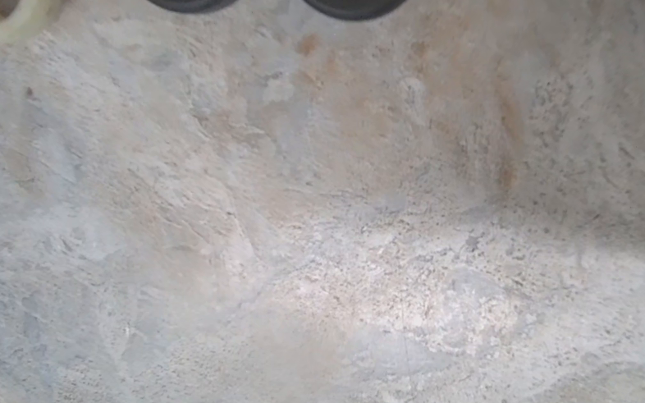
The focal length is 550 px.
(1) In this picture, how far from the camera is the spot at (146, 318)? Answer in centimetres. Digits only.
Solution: 17
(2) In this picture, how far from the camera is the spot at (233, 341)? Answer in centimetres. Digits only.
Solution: 17
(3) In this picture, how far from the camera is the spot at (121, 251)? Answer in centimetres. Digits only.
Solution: 17
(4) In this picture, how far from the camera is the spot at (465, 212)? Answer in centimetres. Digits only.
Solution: 13
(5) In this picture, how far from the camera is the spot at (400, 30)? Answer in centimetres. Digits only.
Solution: 13
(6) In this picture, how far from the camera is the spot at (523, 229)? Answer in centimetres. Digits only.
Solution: 13
